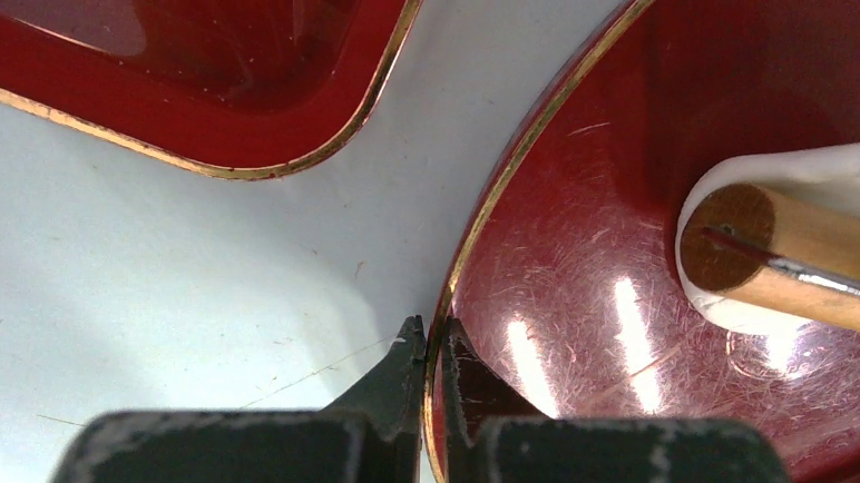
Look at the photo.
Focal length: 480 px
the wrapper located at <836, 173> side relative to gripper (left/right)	Right
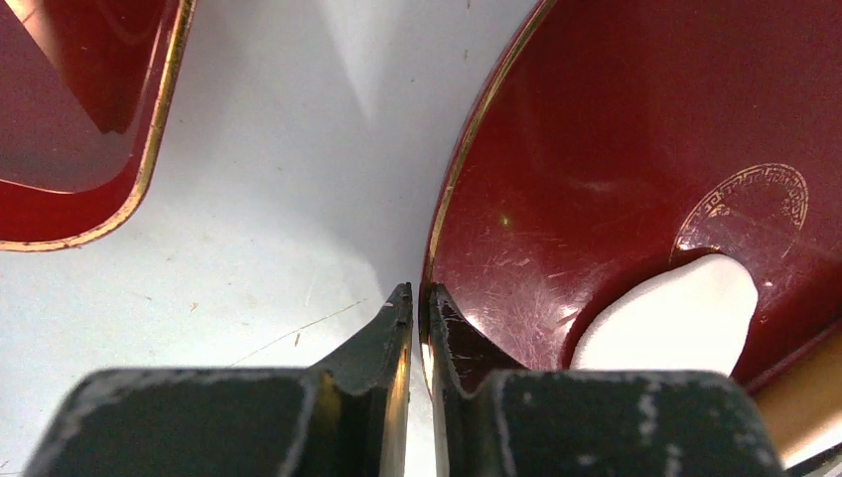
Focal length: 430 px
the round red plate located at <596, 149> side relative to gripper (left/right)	Right
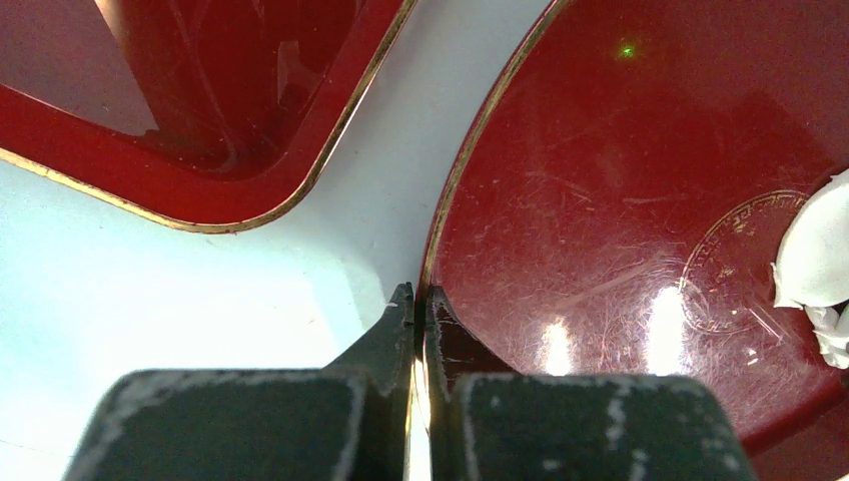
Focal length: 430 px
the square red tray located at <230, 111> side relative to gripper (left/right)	Left
